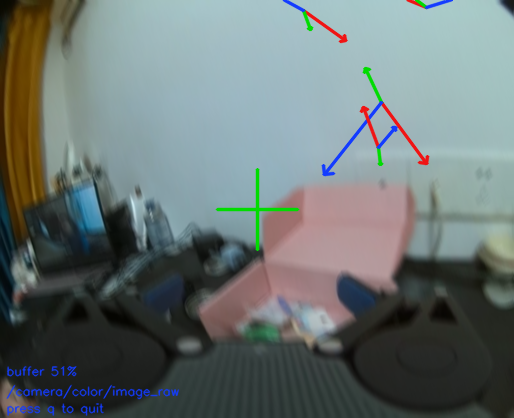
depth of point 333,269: 0.258 meters
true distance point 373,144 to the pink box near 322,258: 0.193 meters
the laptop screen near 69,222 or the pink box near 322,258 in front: the pink box
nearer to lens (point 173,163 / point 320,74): point 320,74
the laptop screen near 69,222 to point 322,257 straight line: 0.710 meters
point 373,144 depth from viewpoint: 0.322 meters
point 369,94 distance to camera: 0.295 meters
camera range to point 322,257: 0.285 meters
